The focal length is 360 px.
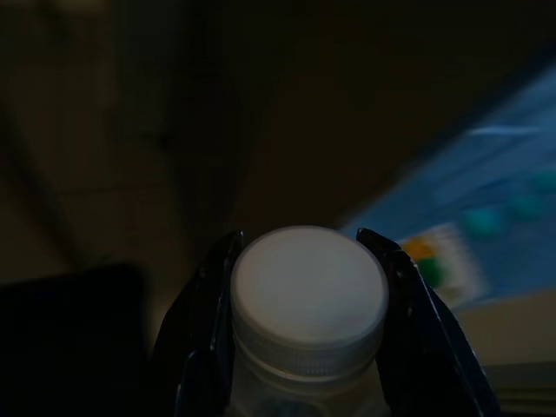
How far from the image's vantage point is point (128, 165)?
0.82 m

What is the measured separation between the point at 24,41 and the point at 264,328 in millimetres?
1079

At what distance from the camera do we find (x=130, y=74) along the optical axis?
0.90 meters

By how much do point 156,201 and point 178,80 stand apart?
276 mm

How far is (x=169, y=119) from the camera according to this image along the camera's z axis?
850 mm

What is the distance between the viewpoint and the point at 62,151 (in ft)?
2.56

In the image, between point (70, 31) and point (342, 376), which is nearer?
point (342, 376)

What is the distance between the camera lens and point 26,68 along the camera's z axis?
822 mm

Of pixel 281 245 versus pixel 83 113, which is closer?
pixel 281 245

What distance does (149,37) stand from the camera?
2.598 ft

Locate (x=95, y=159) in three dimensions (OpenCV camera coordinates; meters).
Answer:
(-0.420, -0.105, 0.800)

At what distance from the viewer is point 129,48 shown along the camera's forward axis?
812 mm

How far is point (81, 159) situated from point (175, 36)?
0.34 metres

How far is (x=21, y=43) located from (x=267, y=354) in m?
1.08

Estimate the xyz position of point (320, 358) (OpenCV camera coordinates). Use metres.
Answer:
(0.008, 0.030, 0.068)

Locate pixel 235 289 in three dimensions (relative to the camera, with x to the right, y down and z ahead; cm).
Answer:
(-0.9, 1.8, 7.5)

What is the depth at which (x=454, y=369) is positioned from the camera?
6.3 cm

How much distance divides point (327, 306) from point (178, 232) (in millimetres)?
767

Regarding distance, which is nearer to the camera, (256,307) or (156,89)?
(256,307)

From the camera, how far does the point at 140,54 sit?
801 millimetres
